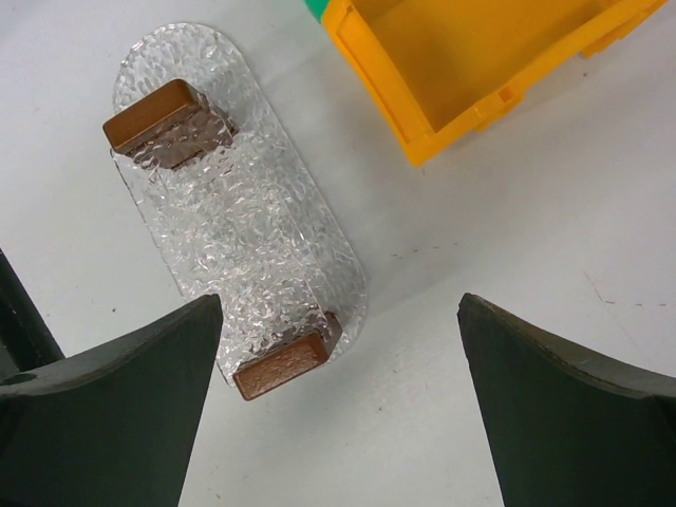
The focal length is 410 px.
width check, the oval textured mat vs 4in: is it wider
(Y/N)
Y

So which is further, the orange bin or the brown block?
orange bin

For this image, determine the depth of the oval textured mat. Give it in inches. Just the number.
12.6

